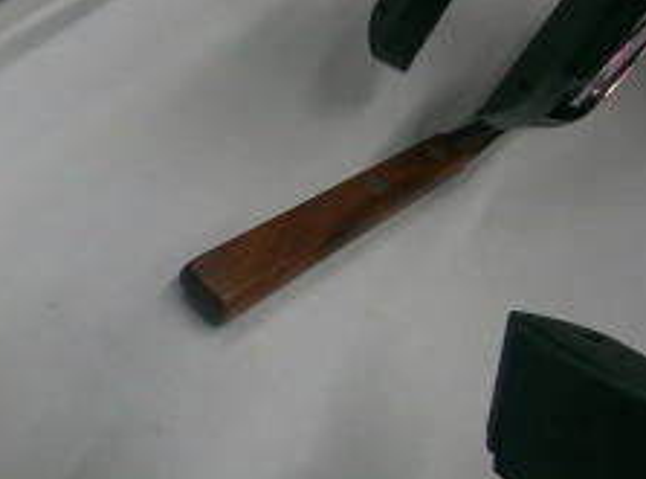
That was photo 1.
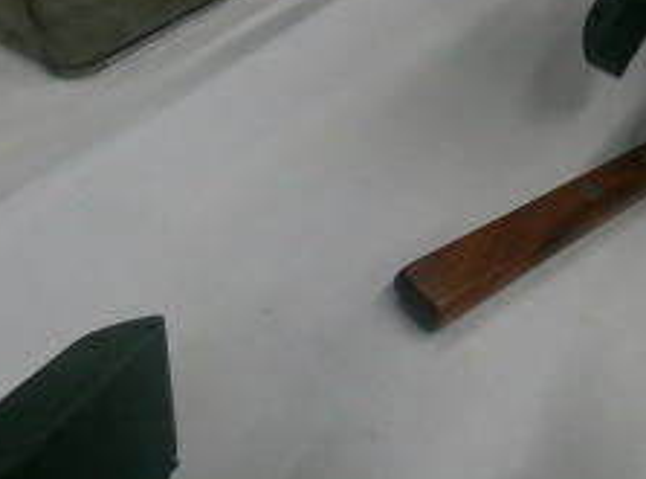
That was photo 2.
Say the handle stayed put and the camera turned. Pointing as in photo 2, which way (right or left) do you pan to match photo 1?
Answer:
right
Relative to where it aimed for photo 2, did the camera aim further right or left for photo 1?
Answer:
right
